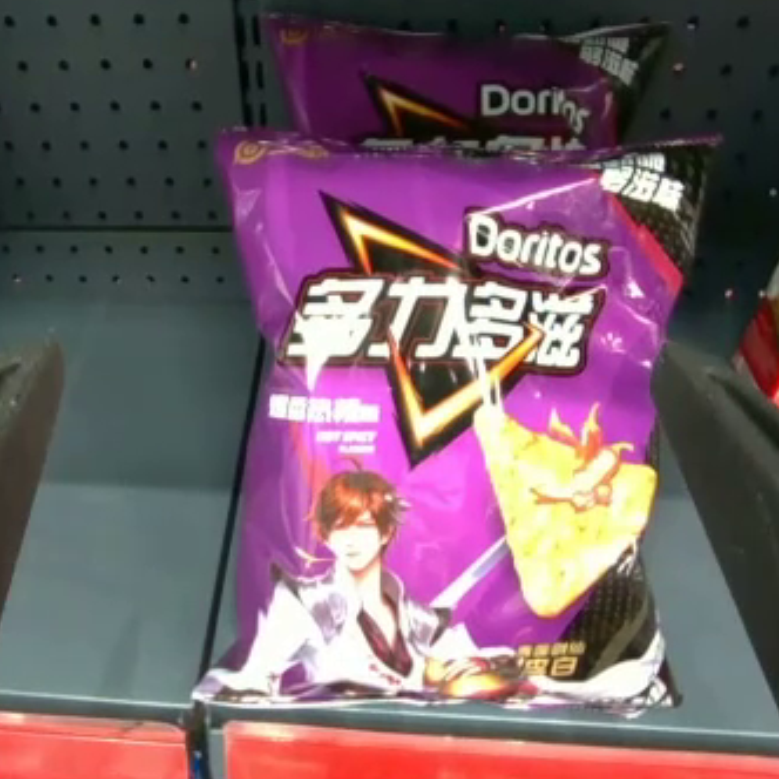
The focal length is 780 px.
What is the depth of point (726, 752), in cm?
32.5
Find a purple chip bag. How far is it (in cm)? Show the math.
Pixel: (465, 280)
Opposite edges: (441, 698), (465, 159)
Apparent size = √((465 - 441)² + (698 - 159)²) = 540 px
Physical size ≈ 21.4 cm
Depth = focal length · physical size / apparent size = 780 · 21.4 / 540 = 30.9 cm
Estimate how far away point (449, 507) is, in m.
0.29
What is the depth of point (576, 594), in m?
0.30
